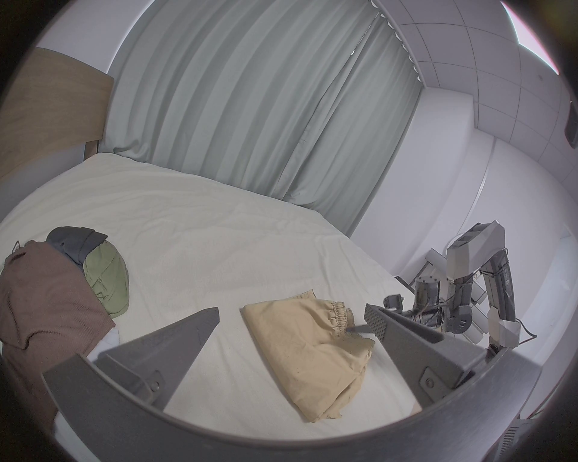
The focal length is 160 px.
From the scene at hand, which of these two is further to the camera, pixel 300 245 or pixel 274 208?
pixel 274 208

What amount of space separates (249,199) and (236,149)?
1.302ft

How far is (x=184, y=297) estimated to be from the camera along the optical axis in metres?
0.261

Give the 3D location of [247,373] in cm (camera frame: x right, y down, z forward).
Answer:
(-6.9, 23.5, 19.7)

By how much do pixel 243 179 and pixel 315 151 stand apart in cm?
68.5

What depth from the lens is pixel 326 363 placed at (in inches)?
8.93

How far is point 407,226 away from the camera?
1.754 metres

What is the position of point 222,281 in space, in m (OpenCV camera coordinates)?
(-0.158, 0.120, 0.343)

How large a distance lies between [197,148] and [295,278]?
3.410ft

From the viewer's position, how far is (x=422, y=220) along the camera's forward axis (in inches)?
65.38

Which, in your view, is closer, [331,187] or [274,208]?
[274,208]

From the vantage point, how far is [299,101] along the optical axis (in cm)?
99.3

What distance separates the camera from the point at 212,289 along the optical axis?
0.311m

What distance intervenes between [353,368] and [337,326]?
10.8 centimetres

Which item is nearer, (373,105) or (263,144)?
(263,144)

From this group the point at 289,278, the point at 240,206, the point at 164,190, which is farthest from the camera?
the point at 240,206

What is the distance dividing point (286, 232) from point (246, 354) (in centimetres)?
61.3

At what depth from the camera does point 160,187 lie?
1.856 feet

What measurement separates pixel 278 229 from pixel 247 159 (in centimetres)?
66.5

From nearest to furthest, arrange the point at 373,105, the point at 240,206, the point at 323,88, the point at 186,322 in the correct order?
the point at 186,322
the point at 240,206
the point at 323,88
the point at 373,105

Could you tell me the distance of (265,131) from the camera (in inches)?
40.36

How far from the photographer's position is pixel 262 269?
456mm

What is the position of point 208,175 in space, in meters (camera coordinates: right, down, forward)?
(-0.588, -0.413, 1.035)
